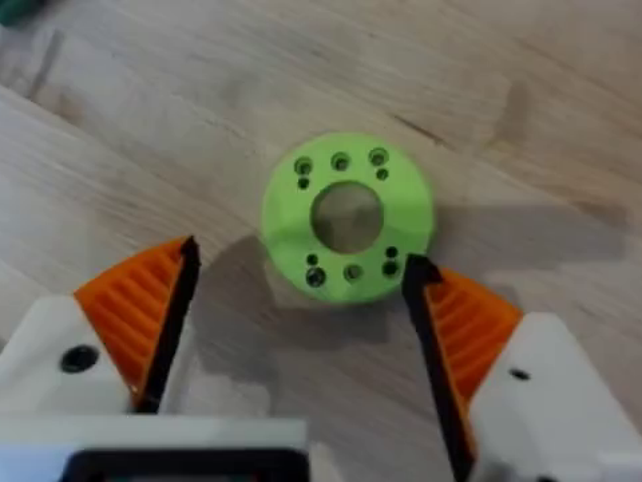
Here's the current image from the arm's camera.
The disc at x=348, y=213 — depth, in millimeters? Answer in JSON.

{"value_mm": 264}

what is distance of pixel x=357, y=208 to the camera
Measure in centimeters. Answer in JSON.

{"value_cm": 26.4}

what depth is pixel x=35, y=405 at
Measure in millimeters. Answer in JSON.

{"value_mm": 93}

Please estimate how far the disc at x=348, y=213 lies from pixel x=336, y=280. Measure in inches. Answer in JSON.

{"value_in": 1.5}

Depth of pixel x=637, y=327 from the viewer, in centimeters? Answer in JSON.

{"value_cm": 25.6}

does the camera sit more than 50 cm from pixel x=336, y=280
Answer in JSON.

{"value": false}

